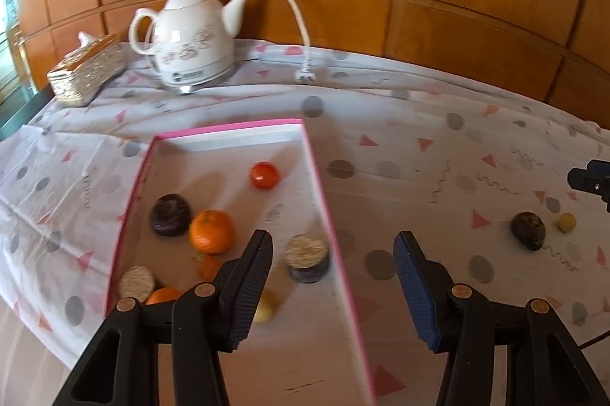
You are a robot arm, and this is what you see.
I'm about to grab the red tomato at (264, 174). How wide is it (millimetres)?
I'd estimate 30 mm.
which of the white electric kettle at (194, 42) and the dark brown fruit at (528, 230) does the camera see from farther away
The white electric kettle, I'd say.
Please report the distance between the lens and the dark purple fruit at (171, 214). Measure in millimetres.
The depth is 220 mm.
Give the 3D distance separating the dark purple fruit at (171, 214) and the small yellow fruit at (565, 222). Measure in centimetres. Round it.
About 45 cm apart.
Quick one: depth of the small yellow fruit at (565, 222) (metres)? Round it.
Estimated at 0.26 m.
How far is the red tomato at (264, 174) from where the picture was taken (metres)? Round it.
0.27 m or so.
